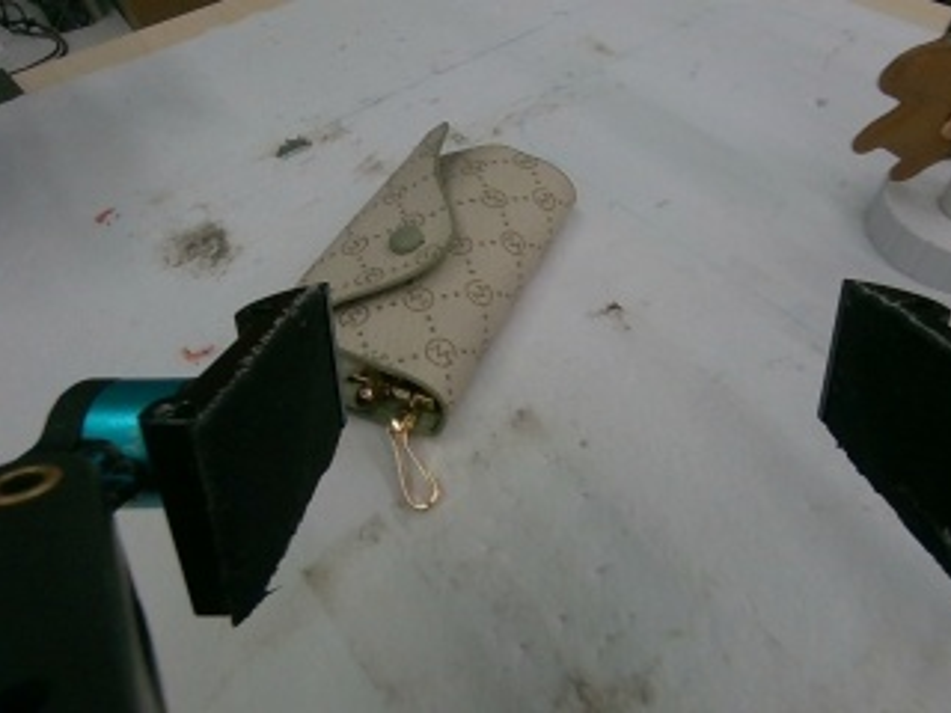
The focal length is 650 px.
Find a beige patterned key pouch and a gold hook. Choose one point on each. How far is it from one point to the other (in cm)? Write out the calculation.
Beige patterned key pouch: pixel (429, 262), depth ≈ 18.5 cm
Gold hook: pixel (402, 423), depth ≈ 18.0 cm
Difference across the image ≈ 4.6 cm
Depth difference = 18.5 − 18.0 = 0.5 cm
Distance = √(difference across the image² + depth difference²) = √(4.6² + 0.5²) = 4.6 cm
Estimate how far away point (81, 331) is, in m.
0.22
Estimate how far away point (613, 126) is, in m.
0.28
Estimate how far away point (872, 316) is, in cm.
9.5
